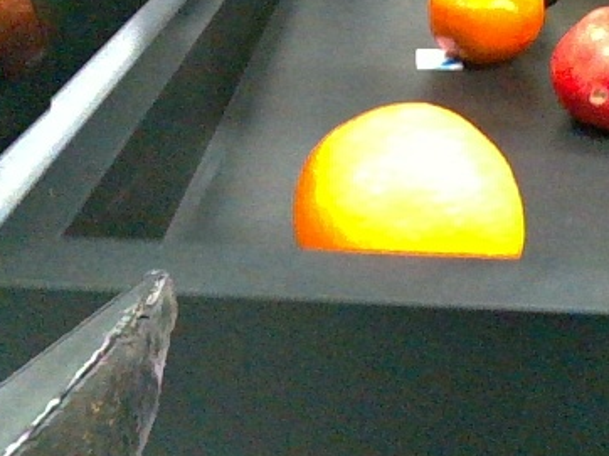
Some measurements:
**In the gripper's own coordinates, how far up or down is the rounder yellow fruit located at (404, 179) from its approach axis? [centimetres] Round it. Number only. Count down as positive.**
6

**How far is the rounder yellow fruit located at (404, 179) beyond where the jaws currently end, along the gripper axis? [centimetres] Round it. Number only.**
13

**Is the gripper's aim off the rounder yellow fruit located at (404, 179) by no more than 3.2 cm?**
No.

